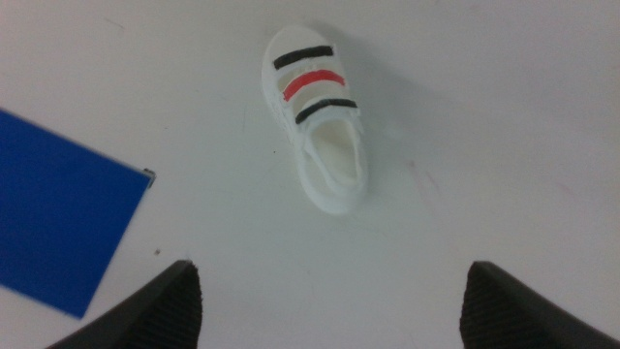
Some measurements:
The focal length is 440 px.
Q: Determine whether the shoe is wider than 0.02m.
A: yes
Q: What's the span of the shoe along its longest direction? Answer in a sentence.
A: The overall length of the shoe works out to 0.141m.
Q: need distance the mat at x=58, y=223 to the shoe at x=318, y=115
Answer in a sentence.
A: The distance from the mat to the shoe is 0.189m.
